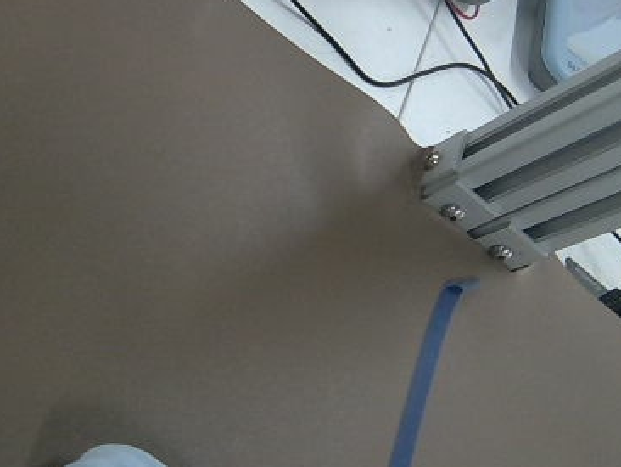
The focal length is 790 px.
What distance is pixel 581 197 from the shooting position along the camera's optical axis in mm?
342

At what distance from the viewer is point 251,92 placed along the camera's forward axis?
333 millimetres

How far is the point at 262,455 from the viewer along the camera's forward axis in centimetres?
28.0

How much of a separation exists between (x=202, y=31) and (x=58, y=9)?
6.3cm

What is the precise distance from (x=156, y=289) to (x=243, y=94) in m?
0.099

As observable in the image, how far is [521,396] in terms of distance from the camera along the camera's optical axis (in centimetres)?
37.1

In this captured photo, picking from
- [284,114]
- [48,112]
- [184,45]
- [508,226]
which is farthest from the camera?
[508,226]

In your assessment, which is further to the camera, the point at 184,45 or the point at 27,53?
the point at 184,45

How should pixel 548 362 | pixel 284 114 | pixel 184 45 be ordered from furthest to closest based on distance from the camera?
pixel 548 362
pixel 284 114
pixel 184 45

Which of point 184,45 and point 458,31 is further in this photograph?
point 458,31

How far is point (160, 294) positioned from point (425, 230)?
14.2cm

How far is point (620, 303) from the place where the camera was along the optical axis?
1.756 ft

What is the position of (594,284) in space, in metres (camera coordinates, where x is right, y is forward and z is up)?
(0.202, 0.588, -0.036)

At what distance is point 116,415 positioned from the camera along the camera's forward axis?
25.2 centimetres

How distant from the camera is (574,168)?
1.085 feet

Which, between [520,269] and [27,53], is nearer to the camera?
[27,53]

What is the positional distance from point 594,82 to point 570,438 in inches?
6.54

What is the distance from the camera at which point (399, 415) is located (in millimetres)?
323

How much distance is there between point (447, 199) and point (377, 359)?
0.279 feet

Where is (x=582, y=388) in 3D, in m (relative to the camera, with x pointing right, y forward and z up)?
(0.131, 0.399, -0.075)

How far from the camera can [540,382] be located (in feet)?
1.252

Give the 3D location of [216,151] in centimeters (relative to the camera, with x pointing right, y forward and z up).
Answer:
(-3.7, 31.1, 3.2)

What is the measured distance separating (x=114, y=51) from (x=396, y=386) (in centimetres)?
17.4
